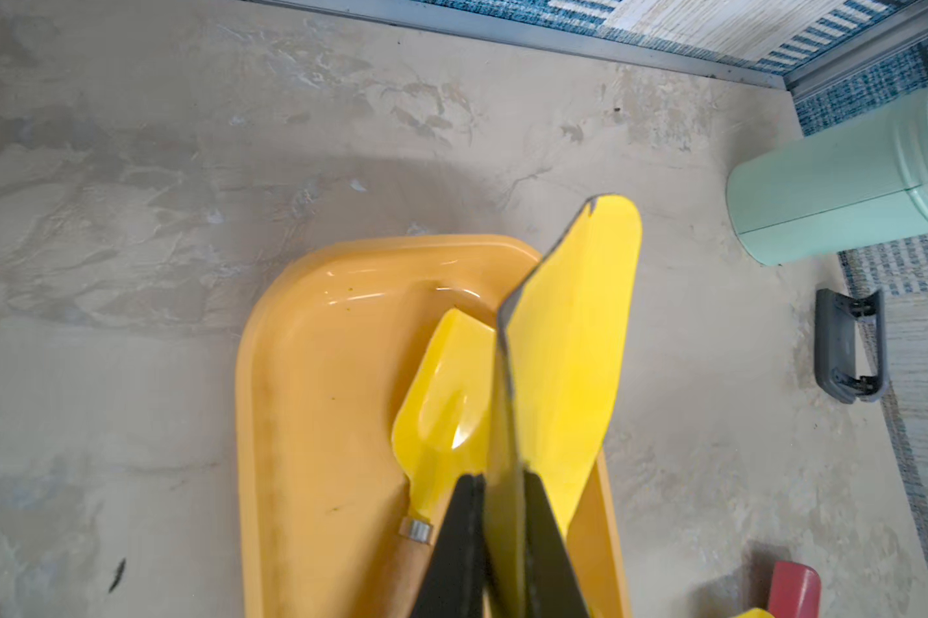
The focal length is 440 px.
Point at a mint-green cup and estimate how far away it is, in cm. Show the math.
Location: (856, 185)
Endpoints: (831, 128), (879, 242)
Span in pixels = √((879 − 831)² + (242 − 128)²) = 124 px
Physical span ≈ 9.7 cm
Depth = focal length × physical span / span in pixels = 440 × 9.7 / 124 = 34.4 cm
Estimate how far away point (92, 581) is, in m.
0.175
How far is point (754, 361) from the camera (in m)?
0.405
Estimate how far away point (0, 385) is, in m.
0.174
